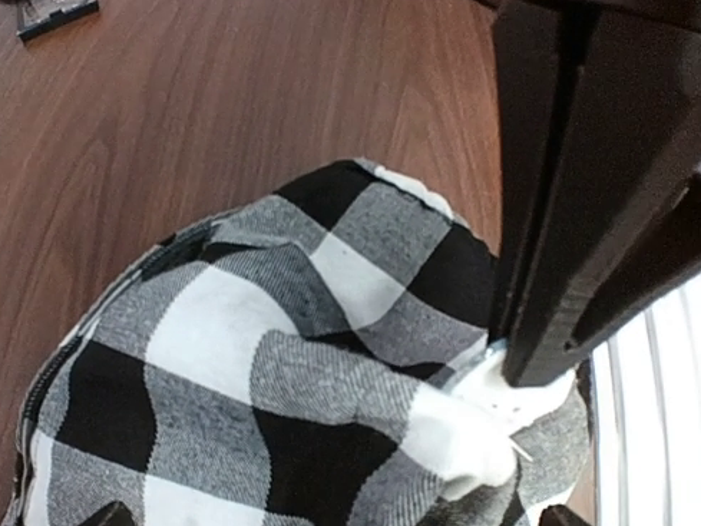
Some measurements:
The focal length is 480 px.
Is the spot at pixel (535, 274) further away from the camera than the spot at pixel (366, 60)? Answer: no
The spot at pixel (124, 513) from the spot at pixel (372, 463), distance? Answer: 0.055 m
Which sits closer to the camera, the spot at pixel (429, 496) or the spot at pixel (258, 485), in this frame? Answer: the spot at pixel (429, 496)
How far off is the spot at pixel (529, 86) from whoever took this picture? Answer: 0.074 m
